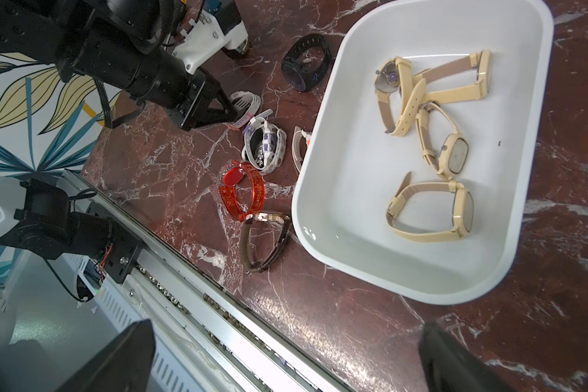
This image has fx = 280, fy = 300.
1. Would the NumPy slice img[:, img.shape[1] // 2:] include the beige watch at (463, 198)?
Yes
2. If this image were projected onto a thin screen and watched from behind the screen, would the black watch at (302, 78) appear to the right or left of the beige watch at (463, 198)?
Right
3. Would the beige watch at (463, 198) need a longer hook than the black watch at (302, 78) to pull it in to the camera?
No
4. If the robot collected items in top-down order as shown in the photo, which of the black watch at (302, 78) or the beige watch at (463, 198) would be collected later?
The beige watch
